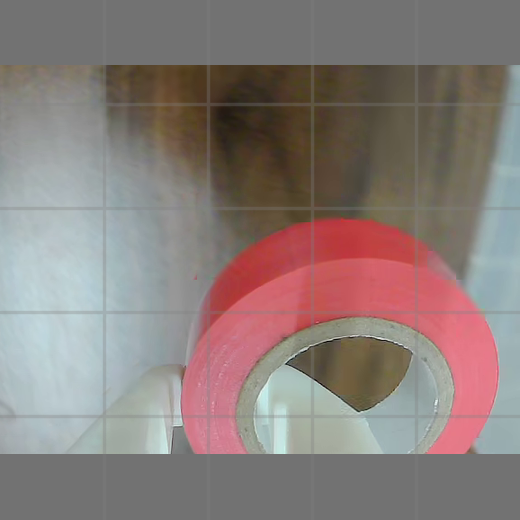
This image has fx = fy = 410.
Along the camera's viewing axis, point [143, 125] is 16.9 centimeters out.
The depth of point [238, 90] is 17.2 centimeters.
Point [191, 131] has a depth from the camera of 17.5 centimeters.
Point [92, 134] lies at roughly 16.5 centimeters from the camera.
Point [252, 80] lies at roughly 17.1 centimeters from the camera.
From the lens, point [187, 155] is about 17.9 centimeters away.
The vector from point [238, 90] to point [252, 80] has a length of 0.8 centimeters.
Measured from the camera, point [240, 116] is 17.7 centimeters away.
